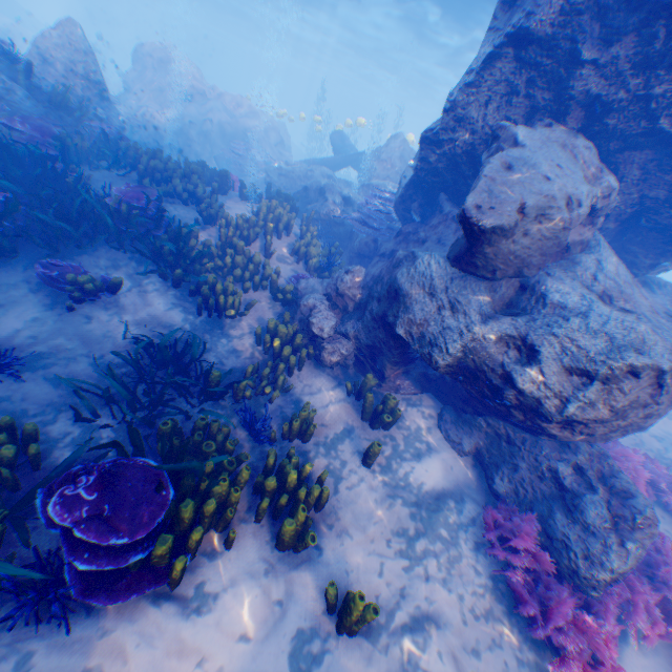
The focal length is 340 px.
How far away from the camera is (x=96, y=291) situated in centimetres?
592

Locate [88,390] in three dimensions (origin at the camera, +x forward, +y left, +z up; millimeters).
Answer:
(4906, 3611, -790)

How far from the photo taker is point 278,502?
4.29 m

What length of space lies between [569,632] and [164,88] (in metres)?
27.8

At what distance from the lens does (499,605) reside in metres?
4.42

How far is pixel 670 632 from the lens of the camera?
5.02 metres

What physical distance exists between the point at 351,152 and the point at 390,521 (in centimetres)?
2047

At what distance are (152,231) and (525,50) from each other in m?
7.62

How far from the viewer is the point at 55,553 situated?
10.5 ft

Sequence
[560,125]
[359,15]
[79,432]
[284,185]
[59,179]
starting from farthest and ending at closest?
[359,15] → [284,185] → [59,179] → [560,125] → [79,432]

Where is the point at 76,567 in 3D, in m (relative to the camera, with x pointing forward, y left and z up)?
(3.18, 2.46, -2.19)

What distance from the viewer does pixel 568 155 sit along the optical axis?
5574 millimetres

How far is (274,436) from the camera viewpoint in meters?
5.45

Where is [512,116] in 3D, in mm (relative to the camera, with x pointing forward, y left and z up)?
(6258, -3295, 4097)

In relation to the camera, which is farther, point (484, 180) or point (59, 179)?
point (59, 179)

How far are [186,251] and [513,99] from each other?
7.05 meters

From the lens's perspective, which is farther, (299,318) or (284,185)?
(284,185)

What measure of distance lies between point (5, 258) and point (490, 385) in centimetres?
847

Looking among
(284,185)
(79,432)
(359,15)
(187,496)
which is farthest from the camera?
(359,15)

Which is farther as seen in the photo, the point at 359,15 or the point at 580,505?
the point at 359,15

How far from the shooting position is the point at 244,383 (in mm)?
5578

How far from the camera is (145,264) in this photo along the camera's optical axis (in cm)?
644

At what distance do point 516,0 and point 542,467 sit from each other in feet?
25.5
